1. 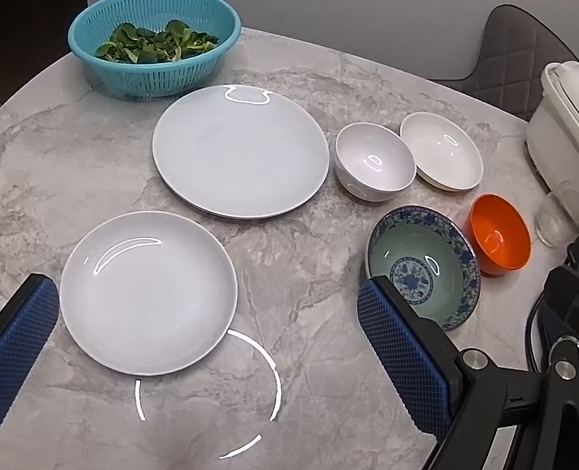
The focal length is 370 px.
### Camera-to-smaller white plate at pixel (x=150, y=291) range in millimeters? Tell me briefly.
About 366 millimeters from the camera.

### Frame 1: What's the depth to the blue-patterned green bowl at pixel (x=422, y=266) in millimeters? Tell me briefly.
441 millimeters or so.

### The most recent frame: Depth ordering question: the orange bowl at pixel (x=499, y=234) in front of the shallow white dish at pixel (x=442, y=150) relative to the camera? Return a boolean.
True

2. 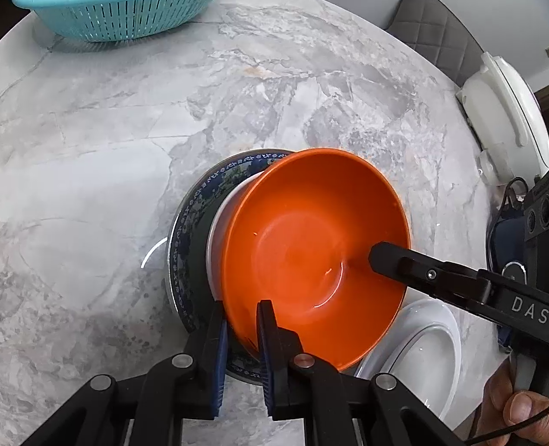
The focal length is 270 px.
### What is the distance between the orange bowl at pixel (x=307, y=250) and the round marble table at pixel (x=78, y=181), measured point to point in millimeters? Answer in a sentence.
The distance is about 175 millimeters.

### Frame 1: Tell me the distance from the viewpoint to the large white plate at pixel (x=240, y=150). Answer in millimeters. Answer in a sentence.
That's 482 millimeters.

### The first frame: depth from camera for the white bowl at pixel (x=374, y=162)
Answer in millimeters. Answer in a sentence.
That's 507 millimeters.

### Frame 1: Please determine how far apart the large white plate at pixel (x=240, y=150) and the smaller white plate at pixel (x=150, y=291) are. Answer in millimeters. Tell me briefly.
Looks like 222 millimeters.

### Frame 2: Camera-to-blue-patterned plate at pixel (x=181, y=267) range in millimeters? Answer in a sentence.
The blue-patterned plate at pixel (x=181, y=267) sits about 128 millimeters away.

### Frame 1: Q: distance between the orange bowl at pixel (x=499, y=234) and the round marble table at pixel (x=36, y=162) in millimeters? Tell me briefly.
Estimated: 647 millimeters.

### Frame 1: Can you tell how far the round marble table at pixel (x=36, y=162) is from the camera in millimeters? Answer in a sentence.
Its depth is about 403 millimeters.

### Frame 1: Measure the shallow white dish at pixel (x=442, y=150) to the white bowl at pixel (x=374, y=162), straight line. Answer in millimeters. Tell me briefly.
Just about 150 millimeters.

